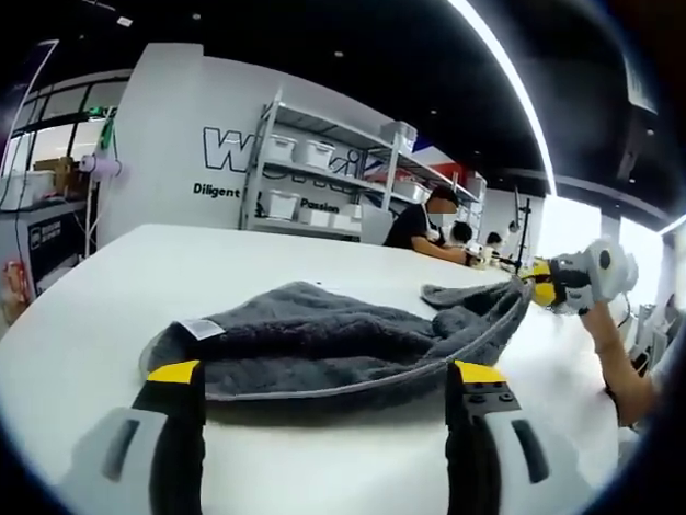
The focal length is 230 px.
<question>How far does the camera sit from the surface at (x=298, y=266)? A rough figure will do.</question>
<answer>0.5 m</answer>
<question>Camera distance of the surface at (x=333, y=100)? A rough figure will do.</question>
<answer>2.6 m</answer>
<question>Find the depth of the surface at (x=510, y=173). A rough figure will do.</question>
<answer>4.2 m</answer>
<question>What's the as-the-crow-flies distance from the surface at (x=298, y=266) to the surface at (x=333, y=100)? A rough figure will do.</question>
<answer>3.0 m</answer>
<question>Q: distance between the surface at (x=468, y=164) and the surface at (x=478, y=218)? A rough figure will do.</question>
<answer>1.3 m</answer>
